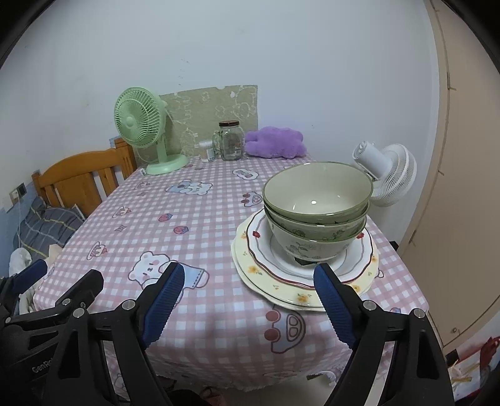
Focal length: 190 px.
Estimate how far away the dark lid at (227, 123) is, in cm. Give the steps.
Real size ≈ 7.0 cm
Endpoints: (218, 124), (239, 122)
Size in the image = √((239 − 218)² + (124 − 122)²) = 21 px
Distance from the camera = focal length × real size ÷ size in the image = 190 × 7.0 ÷ 21 = 63.3 cm
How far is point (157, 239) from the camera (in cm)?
33.1
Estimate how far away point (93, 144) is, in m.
0.67
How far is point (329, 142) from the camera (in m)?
0.75
